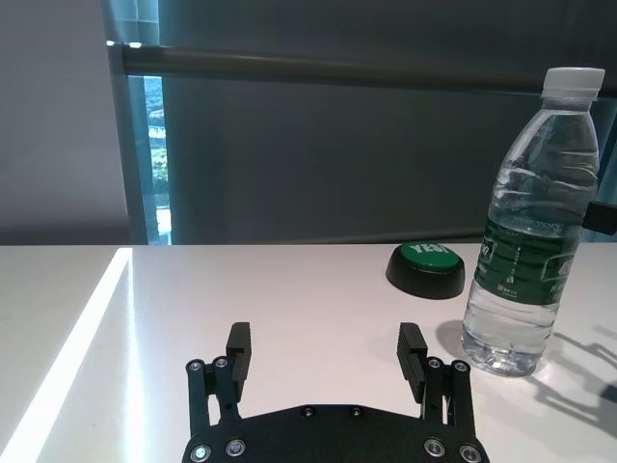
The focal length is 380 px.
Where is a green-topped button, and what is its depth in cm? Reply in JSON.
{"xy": [427, 270], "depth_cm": 39.7}
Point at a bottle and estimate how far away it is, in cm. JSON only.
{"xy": [545, 183], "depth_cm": 24.7}
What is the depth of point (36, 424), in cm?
23.7
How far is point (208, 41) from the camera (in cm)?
80.9
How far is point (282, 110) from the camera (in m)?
0.898
